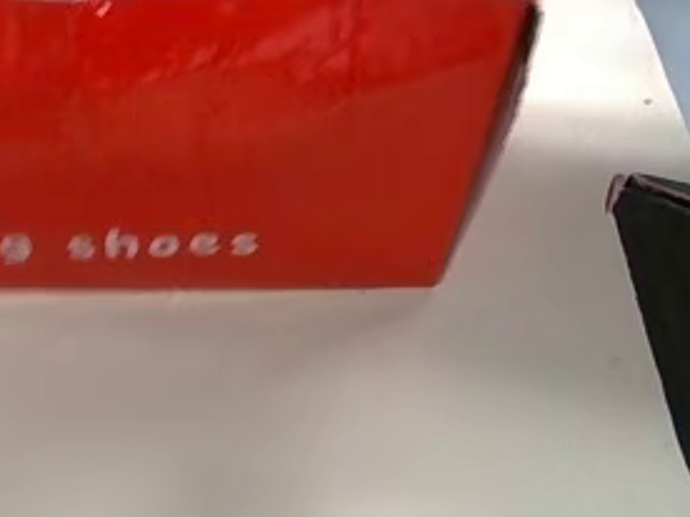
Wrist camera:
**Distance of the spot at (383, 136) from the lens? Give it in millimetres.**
178 mm.

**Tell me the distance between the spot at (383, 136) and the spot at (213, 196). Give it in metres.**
0.033 m.

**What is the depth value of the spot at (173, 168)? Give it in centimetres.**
17.6 cm.

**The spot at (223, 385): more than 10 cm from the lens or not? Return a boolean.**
True

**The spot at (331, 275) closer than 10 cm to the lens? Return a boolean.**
False

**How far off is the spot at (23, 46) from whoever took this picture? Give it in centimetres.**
15.2 cm.

